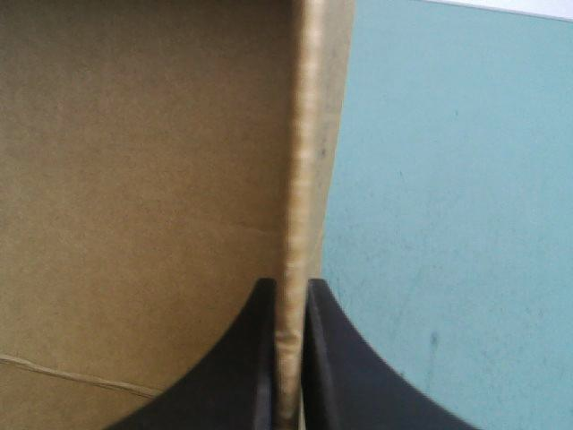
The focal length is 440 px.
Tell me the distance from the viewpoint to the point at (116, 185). I'd say 194 millimetres.
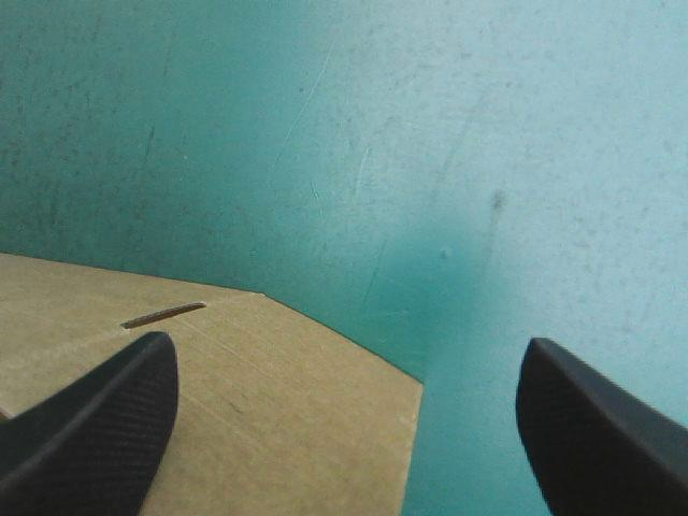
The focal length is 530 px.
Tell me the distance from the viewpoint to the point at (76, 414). I'd say 84 millimetres.
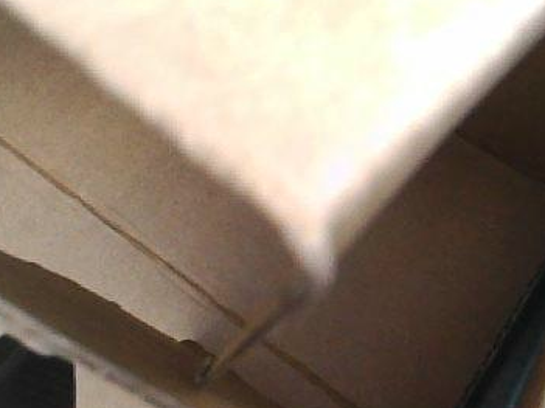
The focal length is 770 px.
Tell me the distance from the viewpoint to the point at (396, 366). I'd say 247 millimetres.
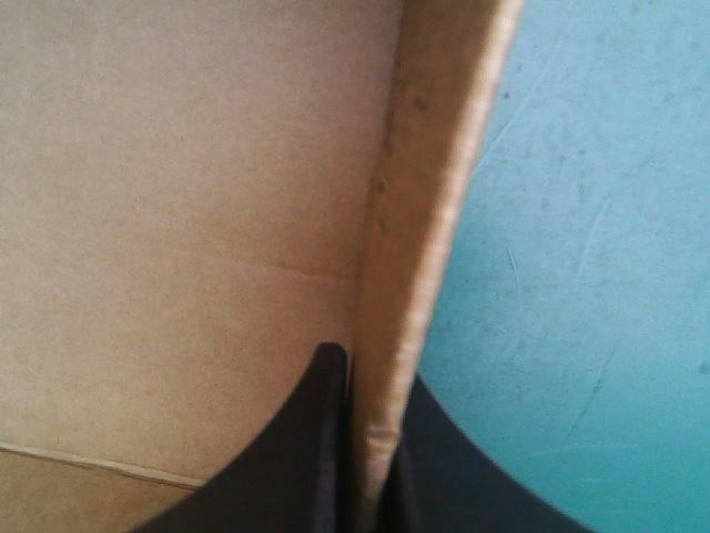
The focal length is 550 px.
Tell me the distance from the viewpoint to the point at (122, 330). I'd say 203 millimetres.
